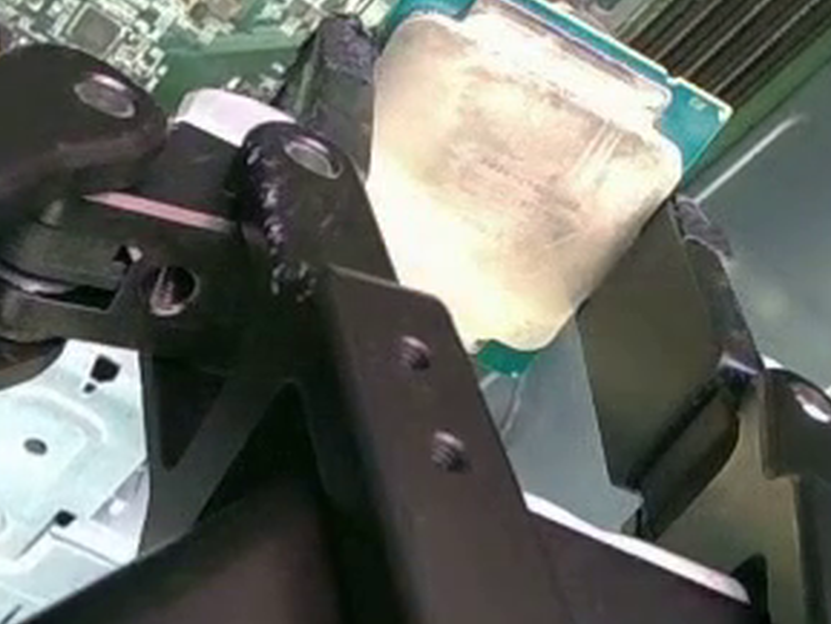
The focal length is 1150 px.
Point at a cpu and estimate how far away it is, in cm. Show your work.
Pixel: (504, 171)
Edges: (381, 57), (621, 250)
Span in the image = sqrt((621 - 381)^2 + (250 - 57)^2) = 308 px
Actual span: about 4.2 cm
Depth = focal length * actual span / span in the image = 1150 * 4.2 / 308 = 15.7 cm
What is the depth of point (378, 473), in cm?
7.4
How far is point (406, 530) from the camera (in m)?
0.070
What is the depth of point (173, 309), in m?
0.112
